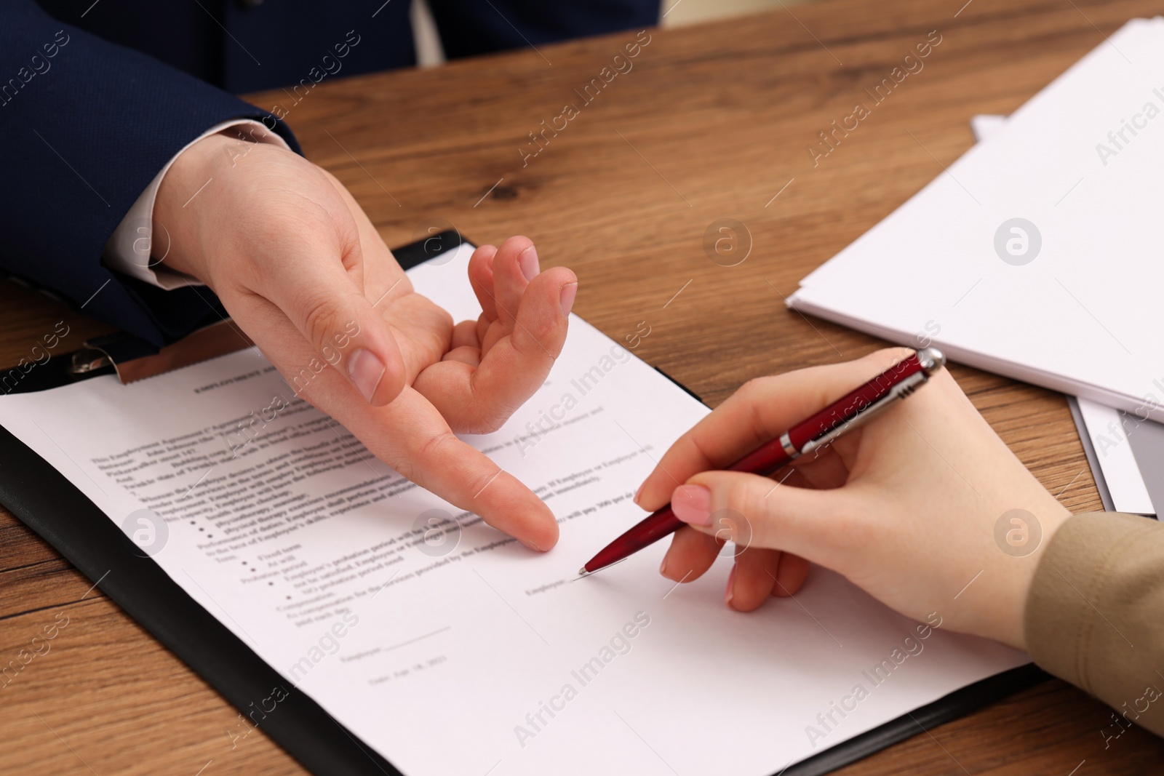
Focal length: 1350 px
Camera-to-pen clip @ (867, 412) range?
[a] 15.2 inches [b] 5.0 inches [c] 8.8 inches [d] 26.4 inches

a

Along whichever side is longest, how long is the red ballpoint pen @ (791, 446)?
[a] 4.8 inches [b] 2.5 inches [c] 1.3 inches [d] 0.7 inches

a

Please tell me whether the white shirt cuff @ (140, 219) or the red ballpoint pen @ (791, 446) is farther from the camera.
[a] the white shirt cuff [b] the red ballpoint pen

a

